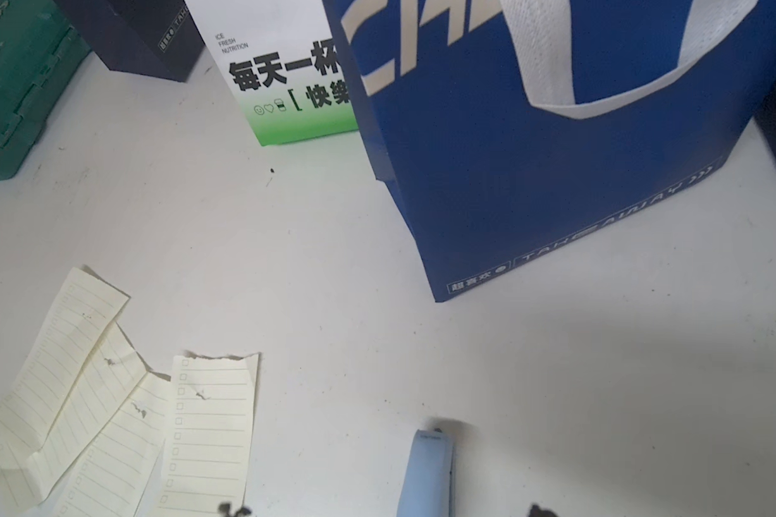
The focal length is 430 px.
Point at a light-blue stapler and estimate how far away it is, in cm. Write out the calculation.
Pixel: (425, 493)
Endpoints: (400, 494), (453, 494)
Apparent size = 453 − 400 = 53 px
Physical size ≈ 2.9 cm
Depth = focal length × physical size / apparent size = 430 × 2.9 / 53 = 23.5 cm
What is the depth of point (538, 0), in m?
0.152
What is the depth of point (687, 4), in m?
0.169
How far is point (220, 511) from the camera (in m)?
0.286
